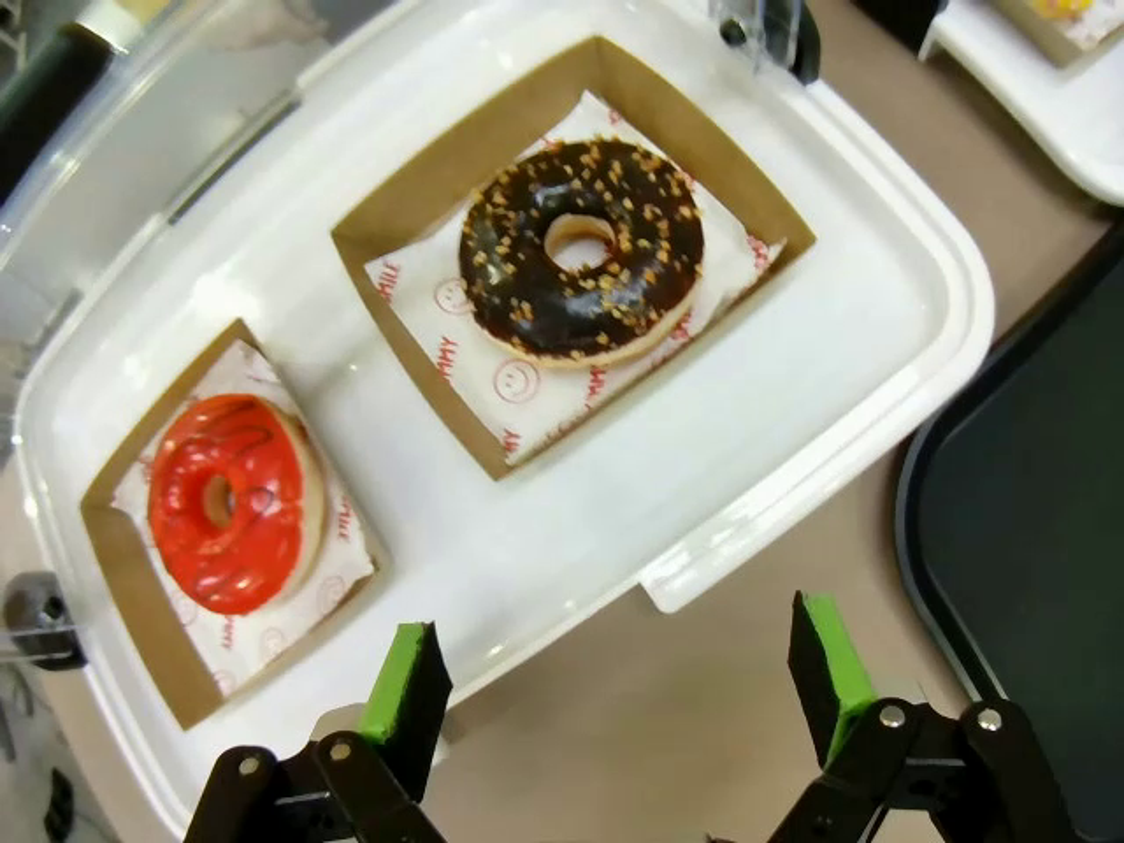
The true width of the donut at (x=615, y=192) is 8.9cm.
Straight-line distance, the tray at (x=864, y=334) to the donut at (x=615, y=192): 10.9cm.
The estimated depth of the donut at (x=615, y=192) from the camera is 22.0cm.
